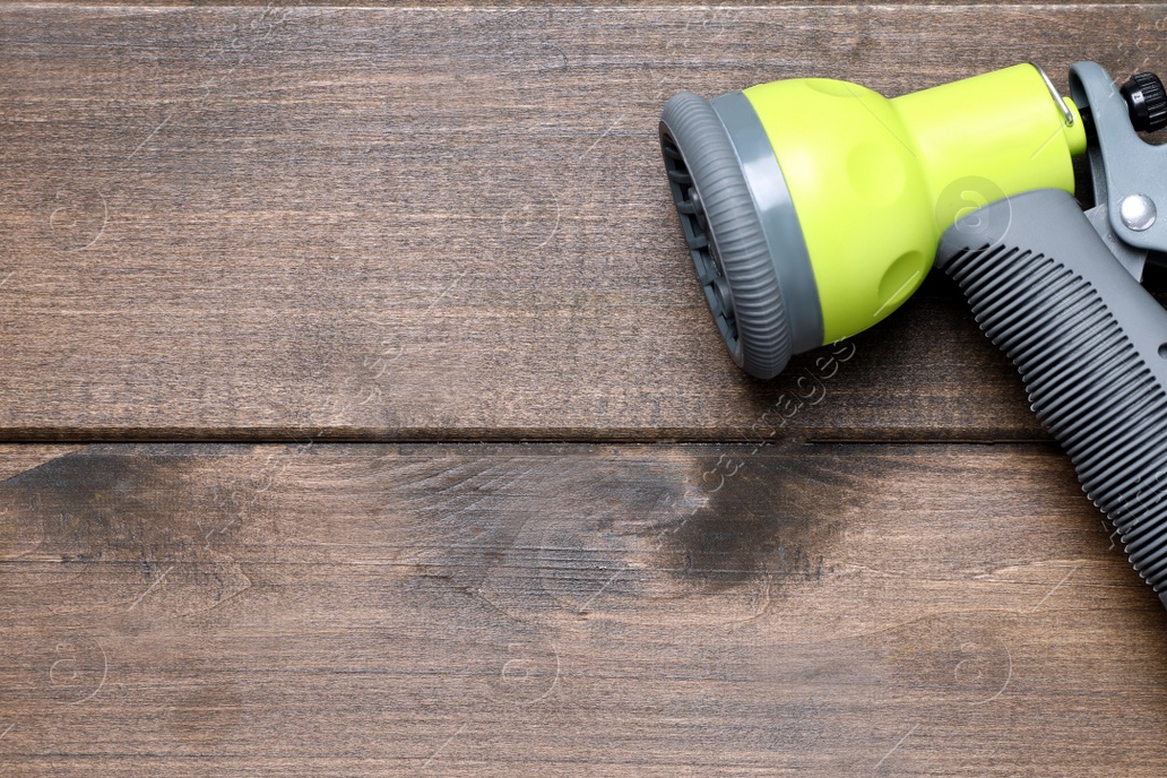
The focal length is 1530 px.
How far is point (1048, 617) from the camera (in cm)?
30.9
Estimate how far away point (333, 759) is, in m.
0.31
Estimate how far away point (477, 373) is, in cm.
31.1
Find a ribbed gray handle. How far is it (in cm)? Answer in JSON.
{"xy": [1146, 422], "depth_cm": 27.8}
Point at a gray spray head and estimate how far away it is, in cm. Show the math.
Pixel: (743, 230)
Opposite edges: (692, 93), (783, 368)
Size in pixels = √((783 - 692)² + (368 - 93)²) = 290 px
Real size ≈ 5.2 cm
Distance from the camera = focal length · real size / size in pixels = 1530 · 5.2 / 290 = 27.4 cm
